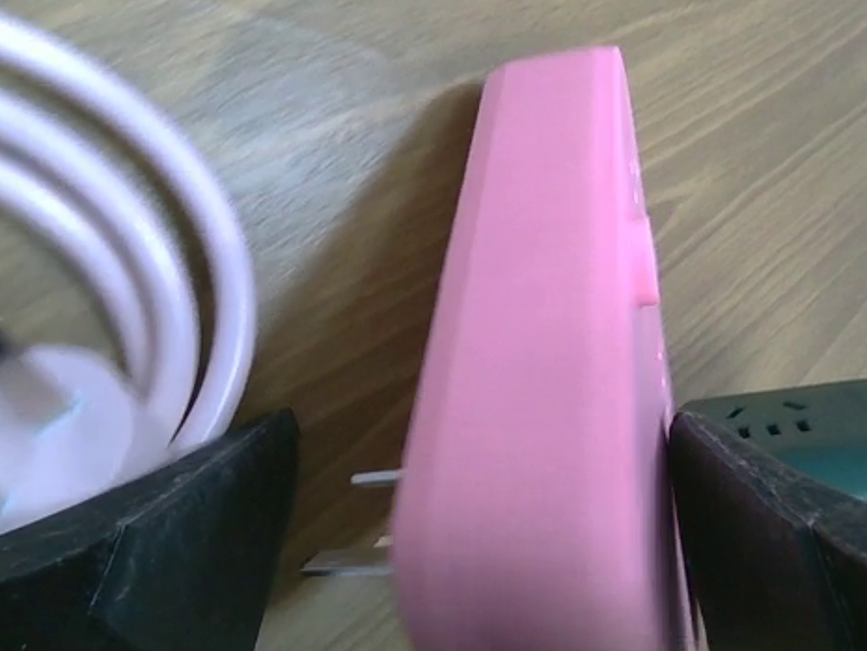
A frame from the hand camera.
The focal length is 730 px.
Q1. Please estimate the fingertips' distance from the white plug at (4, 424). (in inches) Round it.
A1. 3 inches

